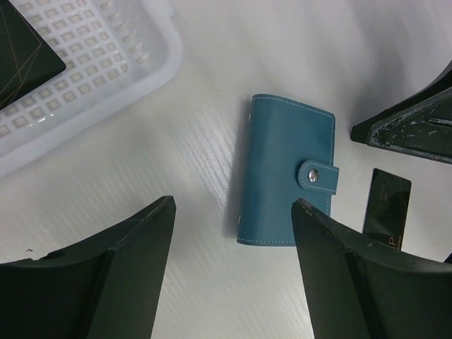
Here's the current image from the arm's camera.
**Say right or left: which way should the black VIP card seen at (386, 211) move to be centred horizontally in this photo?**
left

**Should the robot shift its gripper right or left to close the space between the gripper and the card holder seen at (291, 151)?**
right

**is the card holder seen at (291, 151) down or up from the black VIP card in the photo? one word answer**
up

